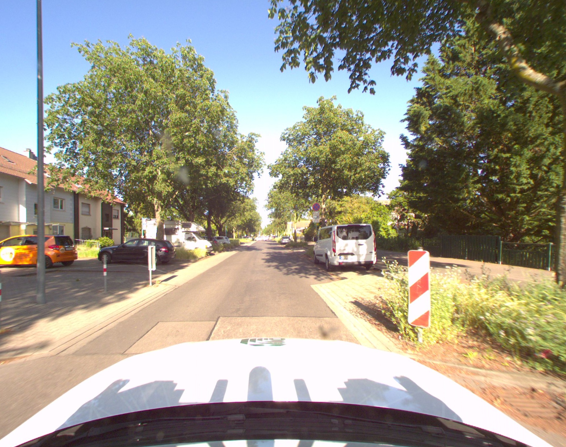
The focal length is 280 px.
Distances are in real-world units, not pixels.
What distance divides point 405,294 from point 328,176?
58.0 ft

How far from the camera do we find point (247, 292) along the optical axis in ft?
24.1

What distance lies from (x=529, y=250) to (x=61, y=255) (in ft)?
67.2

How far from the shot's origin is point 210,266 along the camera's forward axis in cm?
1436

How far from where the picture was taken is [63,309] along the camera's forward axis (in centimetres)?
550

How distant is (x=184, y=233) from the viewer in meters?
20.9

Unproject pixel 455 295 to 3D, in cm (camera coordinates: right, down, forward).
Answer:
(272, 115, 461)

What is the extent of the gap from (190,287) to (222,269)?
4.11m

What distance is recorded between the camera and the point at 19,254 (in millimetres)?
11479

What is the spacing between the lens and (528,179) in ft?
38.5

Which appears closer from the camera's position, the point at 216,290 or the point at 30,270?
the point at 216,290

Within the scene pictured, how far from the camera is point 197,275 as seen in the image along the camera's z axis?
10.6 meters

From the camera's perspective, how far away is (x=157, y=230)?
18.6m

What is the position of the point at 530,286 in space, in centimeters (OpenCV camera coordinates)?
(353, 90, 427)

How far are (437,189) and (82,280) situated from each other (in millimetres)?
16191

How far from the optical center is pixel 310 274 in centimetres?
1128

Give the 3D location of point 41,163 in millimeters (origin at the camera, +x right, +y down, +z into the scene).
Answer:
(-5563, -1365, 5898)

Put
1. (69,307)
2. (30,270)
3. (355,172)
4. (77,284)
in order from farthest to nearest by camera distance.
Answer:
(355,172), (30,270), (77,284), (69,307)

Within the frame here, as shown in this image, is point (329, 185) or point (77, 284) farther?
point (329, 185)

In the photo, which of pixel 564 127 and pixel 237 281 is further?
pixel 237 281

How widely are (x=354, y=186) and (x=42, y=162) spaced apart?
20.0 meters

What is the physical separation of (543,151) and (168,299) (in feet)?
42.7

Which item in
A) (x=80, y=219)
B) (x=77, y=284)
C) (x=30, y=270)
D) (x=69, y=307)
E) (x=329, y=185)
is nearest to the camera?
(x=69, y=307)
